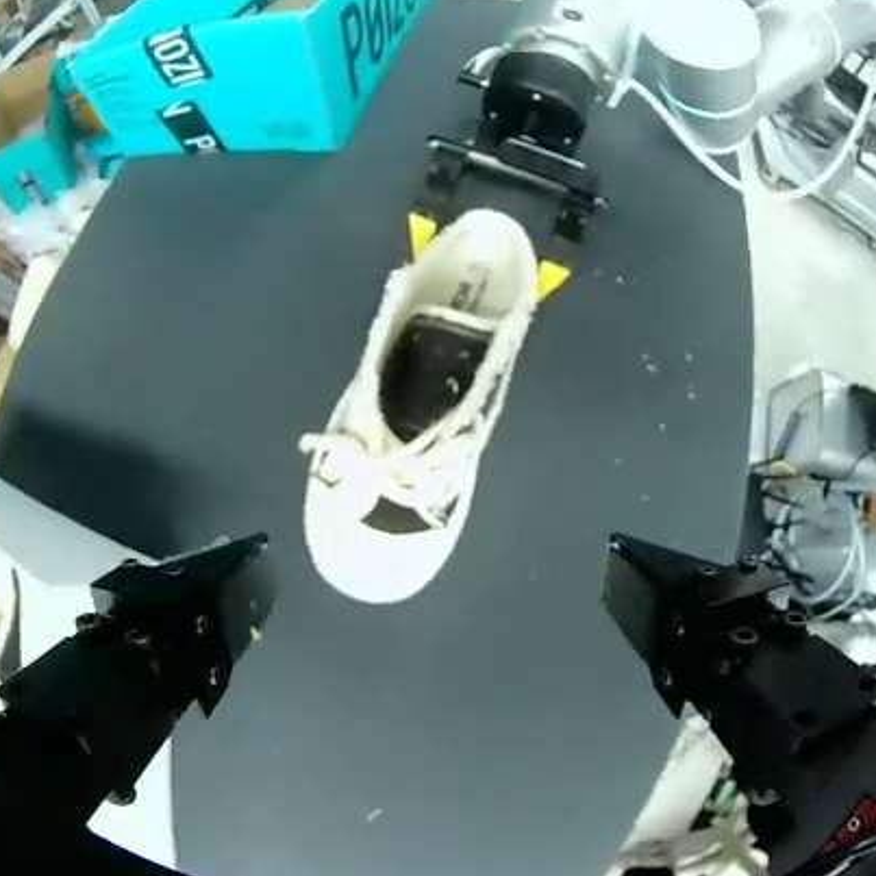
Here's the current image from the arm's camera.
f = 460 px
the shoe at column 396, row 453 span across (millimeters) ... 76
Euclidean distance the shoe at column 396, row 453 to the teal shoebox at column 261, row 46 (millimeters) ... 319
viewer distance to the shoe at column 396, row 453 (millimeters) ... 220
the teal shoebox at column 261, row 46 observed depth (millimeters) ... 265
